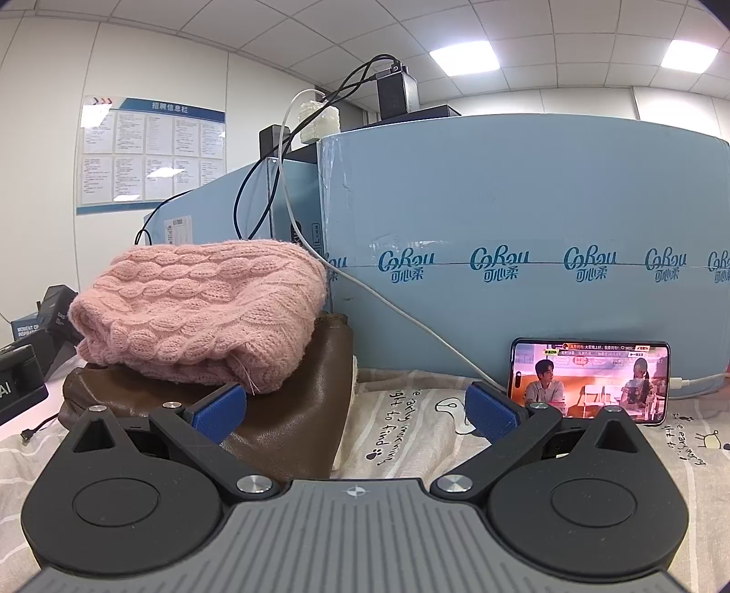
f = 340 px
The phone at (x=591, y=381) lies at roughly 228 millimetres from the camera.
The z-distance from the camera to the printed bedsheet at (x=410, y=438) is 234 millimetres.
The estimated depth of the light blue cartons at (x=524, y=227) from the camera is 258 millimetres.
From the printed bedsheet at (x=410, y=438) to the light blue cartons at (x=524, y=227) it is 194 millimetres.
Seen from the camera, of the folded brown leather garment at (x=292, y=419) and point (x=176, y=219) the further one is point (x=176, y=219).
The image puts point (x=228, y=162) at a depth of 2327 millimetres.
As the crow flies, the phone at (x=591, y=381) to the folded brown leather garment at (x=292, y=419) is 237 millimetres.
